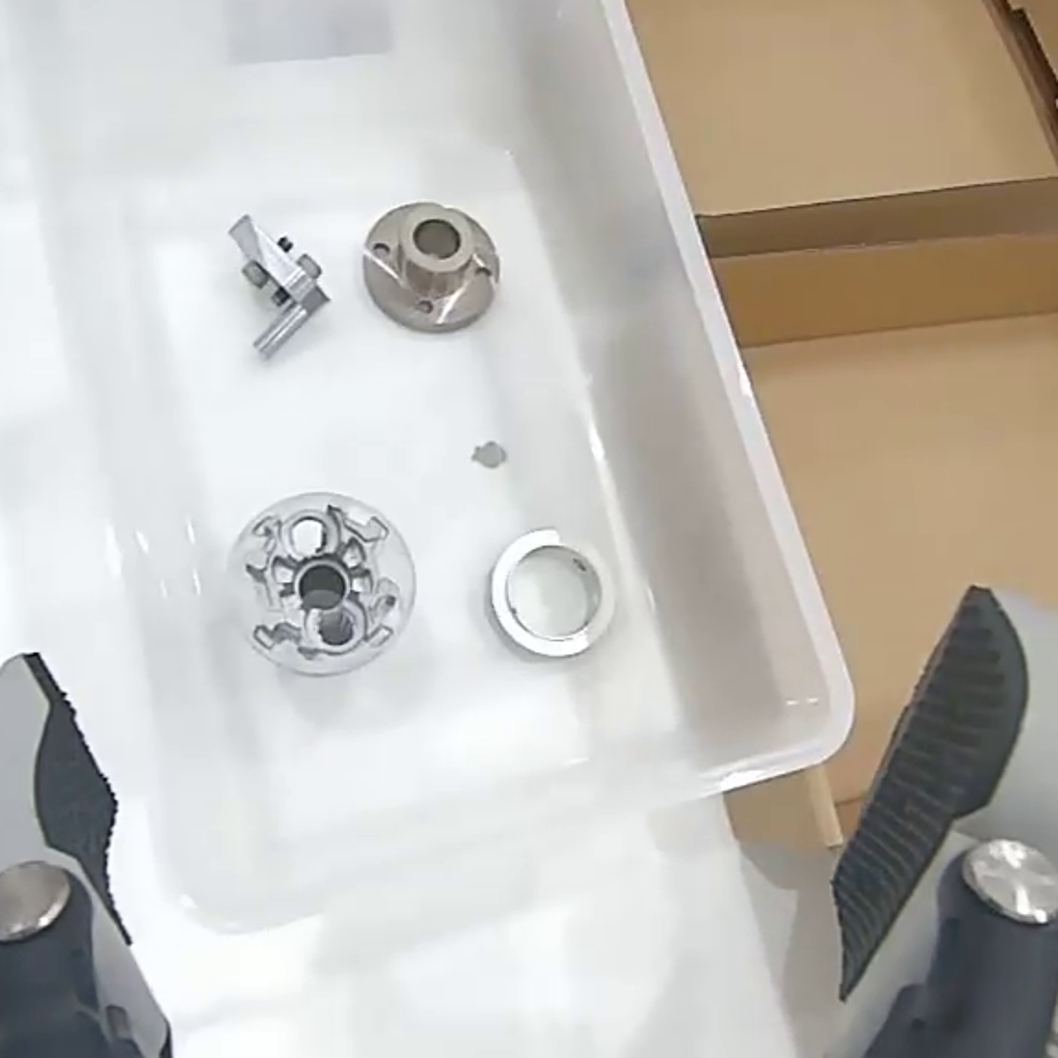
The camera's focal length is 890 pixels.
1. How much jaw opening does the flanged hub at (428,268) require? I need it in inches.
~2.2in.
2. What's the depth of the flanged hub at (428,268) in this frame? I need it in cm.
~34.6cm.
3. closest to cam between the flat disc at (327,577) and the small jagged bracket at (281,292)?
The flat disc.
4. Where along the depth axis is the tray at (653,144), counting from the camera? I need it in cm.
~29.5cm.
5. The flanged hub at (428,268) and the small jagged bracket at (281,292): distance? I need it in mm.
~58mm.
